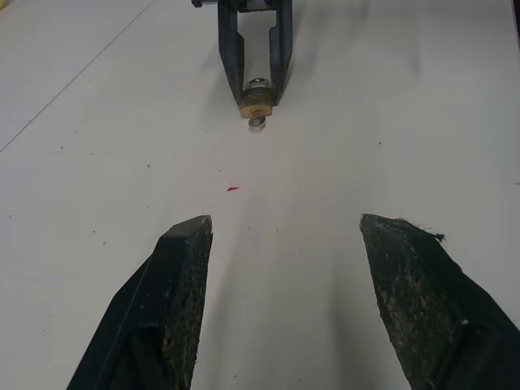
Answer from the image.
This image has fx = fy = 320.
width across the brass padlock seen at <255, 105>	2.3 cm
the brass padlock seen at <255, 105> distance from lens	22.8 cm
